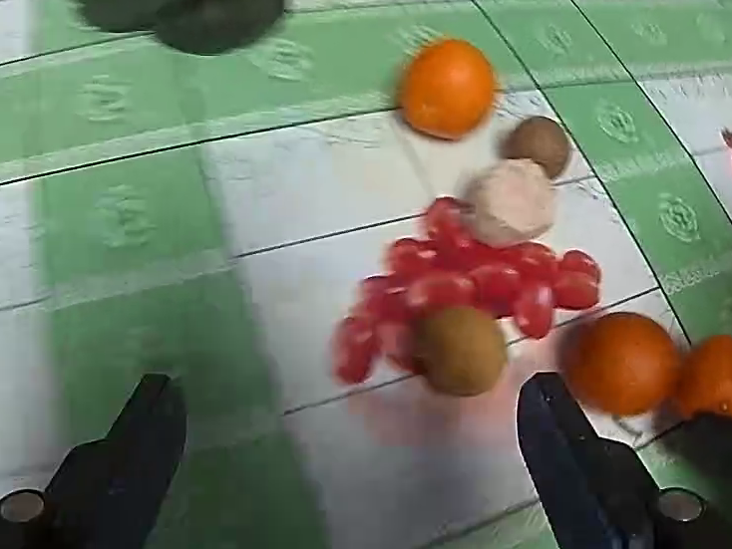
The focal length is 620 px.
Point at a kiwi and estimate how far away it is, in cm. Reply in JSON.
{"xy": [461, 350], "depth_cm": 15.8}
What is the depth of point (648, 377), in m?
0.150
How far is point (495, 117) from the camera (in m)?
0.227
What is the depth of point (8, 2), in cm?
23.0
